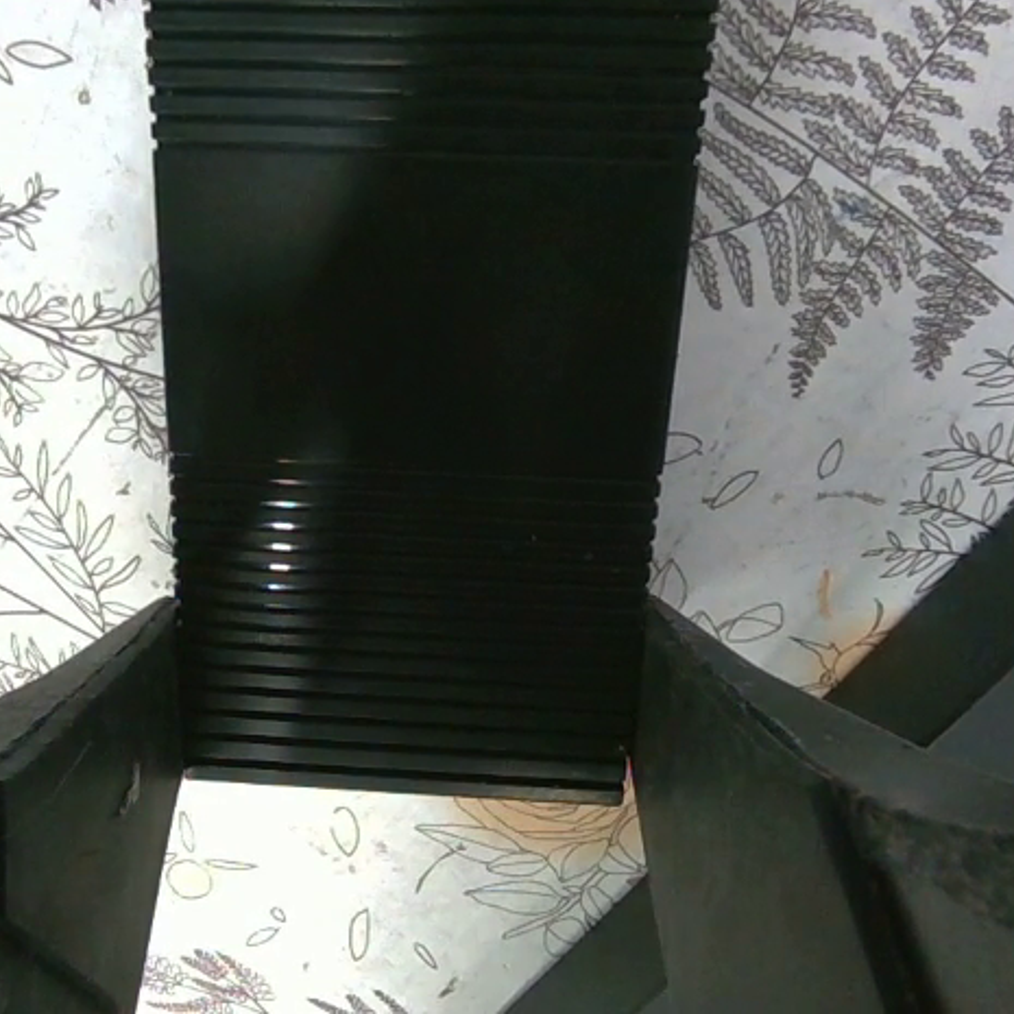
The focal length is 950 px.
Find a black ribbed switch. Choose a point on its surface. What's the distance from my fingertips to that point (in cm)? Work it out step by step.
Where the fingertips would meet: at (405, 617), depth ≈ 14.9 cm
Black ribbed switch: at (415, 360), depth ≈ 12.3 cm
Ahead = object depth - fingertip depth = 12.3 - 14.9 = -2.6 cm
Right of the fingertips ≈ 0.1 cm
Down from the fingertips ≈ -3.7 cm
Straight-line distance = √(ahead² + right² + down²) = √((-2.6)² + 0.1² + (-3.7)²) = 4.5 cm
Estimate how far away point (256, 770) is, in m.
0.141
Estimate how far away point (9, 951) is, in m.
0.080
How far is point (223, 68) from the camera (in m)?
0.113
